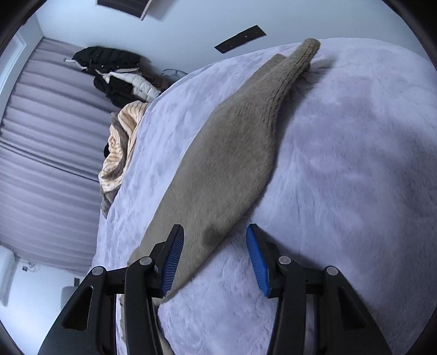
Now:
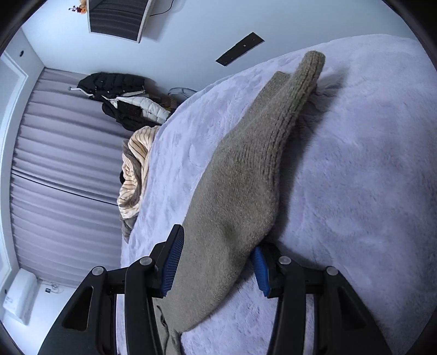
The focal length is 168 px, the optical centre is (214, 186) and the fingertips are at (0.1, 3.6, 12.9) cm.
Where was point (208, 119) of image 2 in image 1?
[207, 89]
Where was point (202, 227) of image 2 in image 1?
[192, 183]
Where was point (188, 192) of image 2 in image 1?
[178, 155]
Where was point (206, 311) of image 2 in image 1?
[189, 271]
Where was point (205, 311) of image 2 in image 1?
[188, 271]
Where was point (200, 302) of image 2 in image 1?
[184, 261]
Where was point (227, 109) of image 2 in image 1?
[227, 81]
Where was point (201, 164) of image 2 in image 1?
[195, 128]
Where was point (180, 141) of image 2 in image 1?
[175, 109]
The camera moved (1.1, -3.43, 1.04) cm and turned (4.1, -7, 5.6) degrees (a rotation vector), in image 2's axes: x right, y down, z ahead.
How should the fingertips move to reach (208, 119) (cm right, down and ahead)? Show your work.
Same point in image 1: (207, 89)
Lens distortion: too large to triangulate
Estimated depth ≈ 21.0 cm
Right of the camera ≈ -0.8 cm
Down from the camera ≈ -8.9 cm
Offset = (right, down, depth) - fingertips = (-0.8, -8.9, 21.0) - (0.1, 3.6, 12.9) = (-0.9, -12.5, 8.1) cm
If I closed now, would that point be between the fingertips? no
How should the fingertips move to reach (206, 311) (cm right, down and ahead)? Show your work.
Same point in image 1: (189, 271)
Lens distortion: too large to triangulate
Estimated depth ≈ 14.1 cm
Right of the camera ≈ -0.8 cm
Down from the camera ≈ 13.3 cm
Offset = (right, down, depth) - fingertips = (-0.8, 13.3, 14.1) - (0.1, 3.6, 12.9) = (-0.9, 9.7, 1.2) cm
If I closed now, would that point be between the fingertips? no
